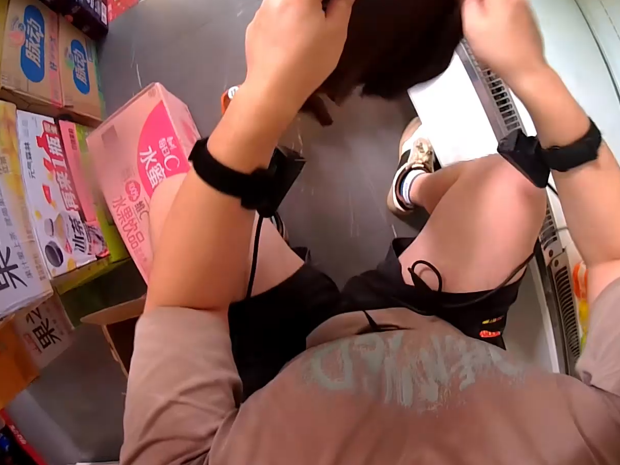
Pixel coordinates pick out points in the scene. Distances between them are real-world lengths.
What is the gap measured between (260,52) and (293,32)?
0.104ft

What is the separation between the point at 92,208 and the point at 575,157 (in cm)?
89.1

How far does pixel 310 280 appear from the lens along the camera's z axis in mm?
504

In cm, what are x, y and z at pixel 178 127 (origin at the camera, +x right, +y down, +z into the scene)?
(-30.7, -22.7, 64.5)

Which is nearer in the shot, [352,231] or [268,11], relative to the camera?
[268,11]

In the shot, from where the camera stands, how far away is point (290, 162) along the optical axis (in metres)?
0.307

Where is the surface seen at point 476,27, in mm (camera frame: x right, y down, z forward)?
(139, -182, 206)

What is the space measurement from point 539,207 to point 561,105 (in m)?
0.194

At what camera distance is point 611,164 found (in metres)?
0.186

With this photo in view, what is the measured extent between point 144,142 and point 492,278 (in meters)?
0.729

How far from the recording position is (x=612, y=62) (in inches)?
17.03

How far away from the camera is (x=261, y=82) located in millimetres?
214

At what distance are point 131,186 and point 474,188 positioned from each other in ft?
2.256

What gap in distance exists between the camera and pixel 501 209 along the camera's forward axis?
343 mm

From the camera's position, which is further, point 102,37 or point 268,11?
point 102,37

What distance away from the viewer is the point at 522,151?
25.6 cm

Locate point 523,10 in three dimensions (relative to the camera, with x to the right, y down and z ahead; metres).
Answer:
(0.174, -0.192, 0.173)

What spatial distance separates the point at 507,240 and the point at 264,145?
322 millimetres

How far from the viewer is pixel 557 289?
500 mm

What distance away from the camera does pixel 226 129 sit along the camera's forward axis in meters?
0.233
